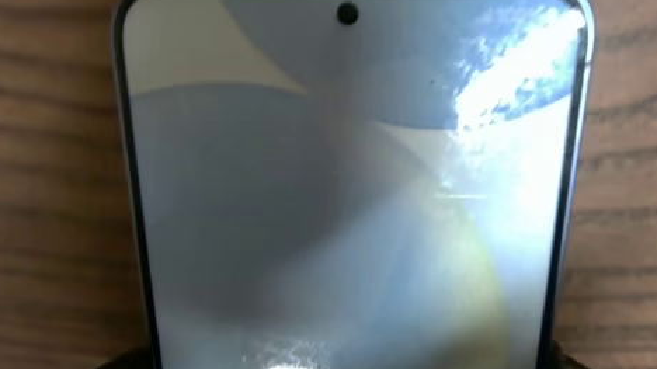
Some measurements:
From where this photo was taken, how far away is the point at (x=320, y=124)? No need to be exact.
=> 0.07 meters
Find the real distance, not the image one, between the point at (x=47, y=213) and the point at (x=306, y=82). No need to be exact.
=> 0.06 meters
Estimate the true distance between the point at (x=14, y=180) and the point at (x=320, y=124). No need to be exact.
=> 0.06 meters
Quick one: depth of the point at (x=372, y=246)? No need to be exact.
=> 0.08 meters
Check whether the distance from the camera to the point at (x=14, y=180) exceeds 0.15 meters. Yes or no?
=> No
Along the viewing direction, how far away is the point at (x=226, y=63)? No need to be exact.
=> 0.07 meters
